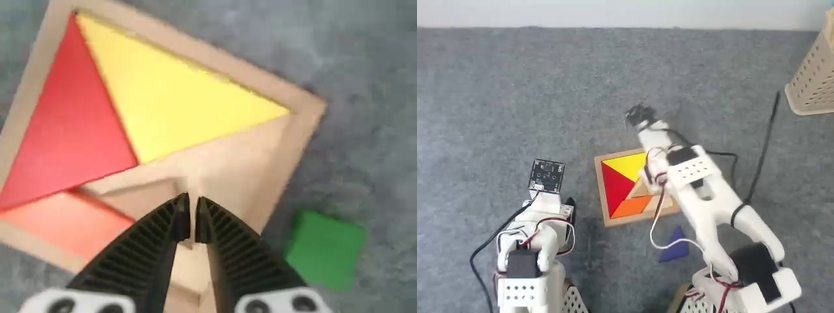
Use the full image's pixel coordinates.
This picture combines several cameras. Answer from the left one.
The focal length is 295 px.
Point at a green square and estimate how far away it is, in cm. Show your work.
Location: (324, 250)
Edges: (290, 241), (355, 261)
Size in the image = √((355 − 290)² + (261 − 241)²) = 68 px
Real size ≈ 3.3 cm
Distance = focal length × real size ÷ size in the image = 295 × 3.3 ÷ 68 = 14.3 cm
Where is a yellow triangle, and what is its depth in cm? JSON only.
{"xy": [176, 107], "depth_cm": 13.2}
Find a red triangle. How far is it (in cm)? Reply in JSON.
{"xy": [72, 124], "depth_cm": 13.1}
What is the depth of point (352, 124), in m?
0.143
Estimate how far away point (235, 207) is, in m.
0.143
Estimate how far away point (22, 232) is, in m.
0.136
